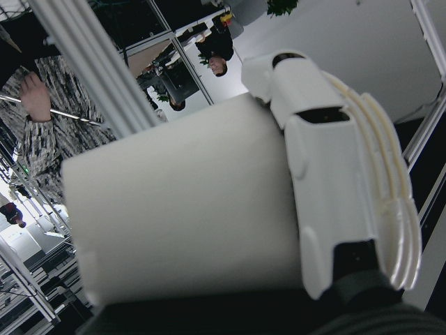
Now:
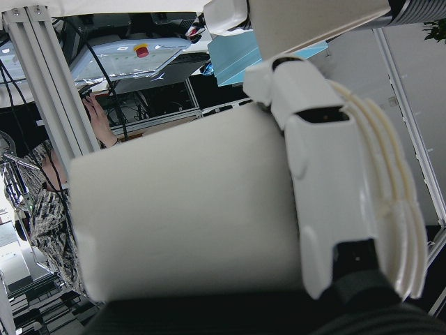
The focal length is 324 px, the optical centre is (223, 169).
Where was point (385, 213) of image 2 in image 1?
moved
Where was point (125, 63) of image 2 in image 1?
out of view
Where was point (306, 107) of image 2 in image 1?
moved
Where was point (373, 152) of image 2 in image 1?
moved
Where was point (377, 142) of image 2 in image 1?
moved
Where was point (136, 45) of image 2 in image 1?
out of view
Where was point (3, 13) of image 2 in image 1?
out of view
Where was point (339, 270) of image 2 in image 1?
on the gripper
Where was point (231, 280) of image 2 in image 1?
moved
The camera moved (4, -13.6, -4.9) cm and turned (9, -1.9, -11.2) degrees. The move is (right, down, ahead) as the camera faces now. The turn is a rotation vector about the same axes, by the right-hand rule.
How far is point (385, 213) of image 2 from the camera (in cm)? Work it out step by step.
Same point in image 1: it moved, so can't triangulate
Estimated depth ≈ 9.0 cm
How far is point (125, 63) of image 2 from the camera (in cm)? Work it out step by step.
Same point in image 1: out of view, so can't triangulate
Estimated depth ≈ 85.5 cm
